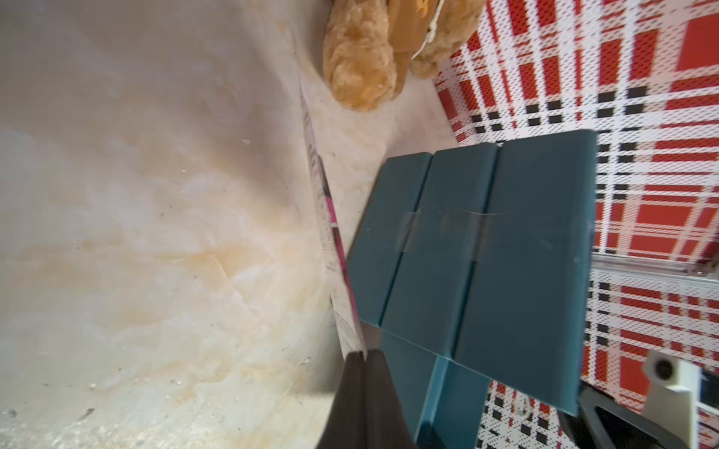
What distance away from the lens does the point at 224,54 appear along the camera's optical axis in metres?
0.200

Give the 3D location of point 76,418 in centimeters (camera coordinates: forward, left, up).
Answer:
(15.3, 17.3, -11.2)

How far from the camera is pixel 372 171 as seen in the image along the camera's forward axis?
13.48 inches

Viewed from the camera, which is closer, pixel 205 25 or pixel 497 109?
pixel 205 25

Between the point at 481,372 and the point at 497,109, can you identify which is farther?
the point at 497,109

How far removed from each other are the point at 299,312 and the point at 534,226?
0.233m

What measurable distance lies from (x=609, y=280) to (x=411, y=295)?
30.83 inches

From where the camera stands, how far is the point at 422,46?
0.315 m

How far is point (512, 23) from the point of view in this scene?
0.379m

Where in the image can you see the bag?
[331, 233]

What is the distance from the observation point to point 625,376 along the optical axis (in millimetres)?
593

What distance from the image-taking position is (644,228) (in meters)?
0.574

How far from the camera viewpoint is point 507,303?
0.641 feet

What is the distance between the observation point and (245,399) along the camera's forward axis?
0.229 meters

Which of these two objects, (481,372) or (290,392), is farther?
(290,392)

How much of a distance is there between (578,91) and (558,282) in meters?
0.399

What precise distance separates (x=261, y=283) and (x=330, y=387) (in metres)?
0.164

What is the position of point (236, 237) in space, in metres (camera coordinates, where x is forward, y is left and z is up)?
(0.214, 0.105, -0.013)
